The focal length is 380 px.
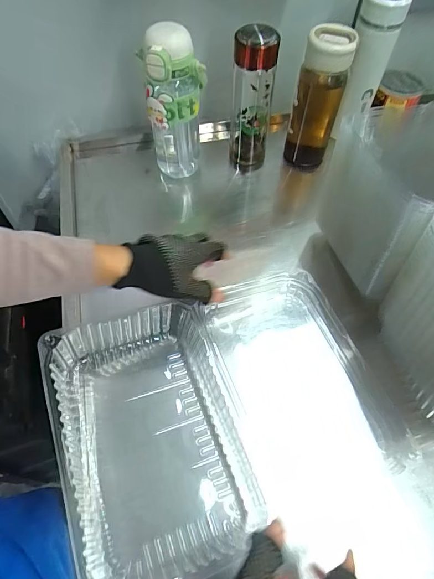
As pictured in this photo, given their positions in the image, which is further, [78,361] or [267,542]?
[78,361]

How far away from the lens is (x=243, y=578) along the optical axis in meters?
0.277

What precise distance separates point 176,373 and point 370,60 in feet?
1.768

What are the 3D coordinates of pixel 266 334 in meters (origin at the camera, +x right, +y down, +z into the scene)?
(0.067, 0.061, 0.515)

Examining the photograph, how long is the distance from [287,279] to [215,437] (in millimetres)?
224

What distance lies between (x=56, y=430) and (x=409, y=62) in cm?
84.9

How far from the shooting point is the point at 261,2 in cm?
58.1

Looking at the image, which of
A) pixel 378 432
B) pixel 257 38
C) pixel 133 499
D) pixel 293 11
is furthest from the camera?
pixel 293 11

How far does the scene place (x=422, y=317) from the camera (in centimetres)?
39.6

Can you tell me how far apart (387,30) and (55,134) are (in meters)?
0.553

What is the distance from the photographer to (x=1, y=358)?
0.641m

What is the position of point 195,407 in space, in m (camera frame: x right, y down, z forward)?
(-0.026, 0.141, 0.454)

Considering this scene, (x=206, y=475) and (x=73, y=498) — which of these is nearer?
(x=73, y=498)

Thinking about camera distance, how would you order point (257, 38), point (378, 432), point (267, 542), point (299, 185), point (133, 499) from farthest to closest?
point (299, 185) > point (257, 38) > point (378, 432) > point (133, 499) > point (267, 542)

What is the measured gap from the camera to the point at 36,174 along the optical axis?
74.6 centimetres

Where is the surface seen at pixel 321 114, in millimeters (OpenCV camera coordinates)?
(168, -281, 609)

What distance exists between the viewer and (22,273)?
36.0 cm

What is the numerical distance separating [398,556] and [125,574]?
270 millimetres

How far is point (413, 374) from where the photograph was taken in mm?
441

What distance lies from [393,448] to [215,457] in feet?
0.664

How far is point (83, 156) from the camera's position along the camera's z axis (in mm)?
710

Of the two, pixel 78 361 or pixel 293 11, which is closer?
pixel 78 361

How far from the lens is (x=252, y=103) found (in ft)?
1.949
